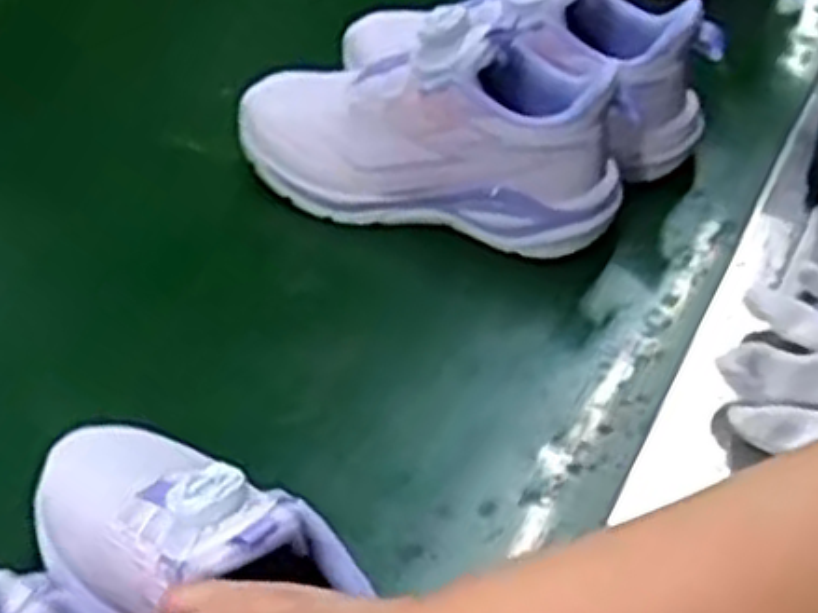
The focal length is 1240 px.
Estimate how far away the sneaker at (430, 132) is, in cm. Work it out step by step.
Edges: (238, 110), (623, 182)
Real size across the view ≈ 21.7 cm
Apparent size = √((623 - 238)² + (182 - 110)²) = 392 px
Depth = focal length × real size / apparent size = 1240 × 21.7 / 392 = 68.6 cm
